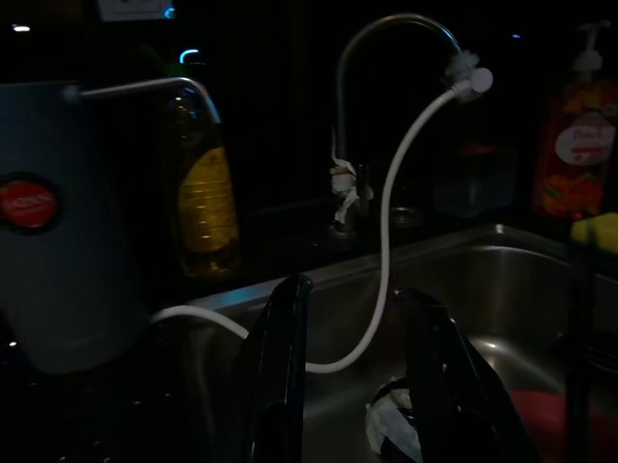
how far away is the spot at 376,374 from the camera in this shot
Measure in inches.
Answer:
The spot at 376,374 sits about 23.2 in away.
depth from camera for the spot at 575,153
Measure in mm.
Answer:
I'd say 570 mm.
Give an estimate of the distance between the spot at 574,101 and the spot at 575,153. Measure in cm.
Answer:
roughly 7.4 cm
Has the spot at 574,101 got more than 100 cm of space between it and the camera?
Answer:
nope
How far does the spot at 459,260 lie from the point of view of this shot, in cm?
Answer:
It's roughly 59.5 cm from the lens.
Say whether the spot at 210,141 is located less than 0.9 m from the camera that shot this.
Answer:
yep
